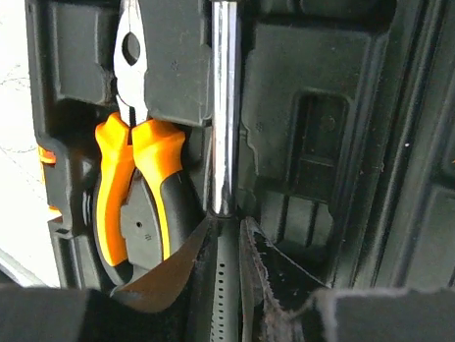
Prompt: Which half of the photo, right or left, would you crop off to get rid of the handle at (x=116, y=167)?
Response: Left

Prompt: Which side edge, right or left, would the handle leave the frame through if it took the shortest horizontal path out?
Response: Left

